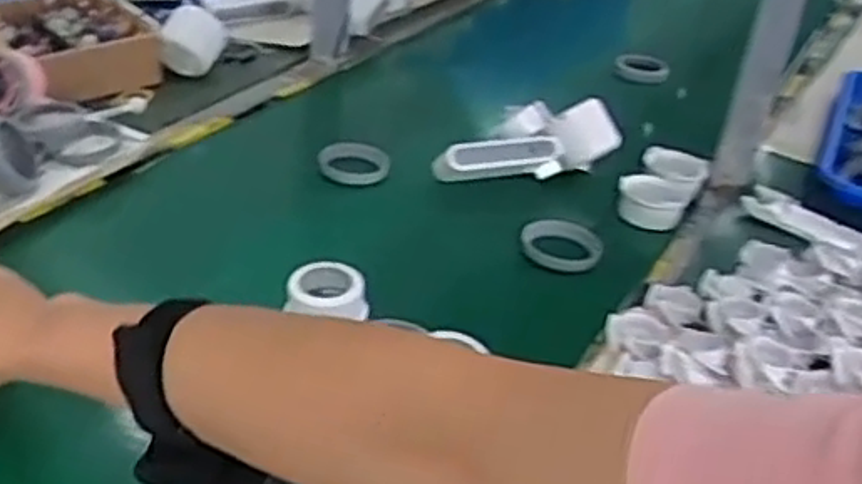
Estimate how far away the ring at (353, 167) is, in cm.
84.7
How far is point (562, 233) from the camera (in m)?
0.750
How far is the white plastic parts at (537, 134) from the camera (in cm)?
84.7
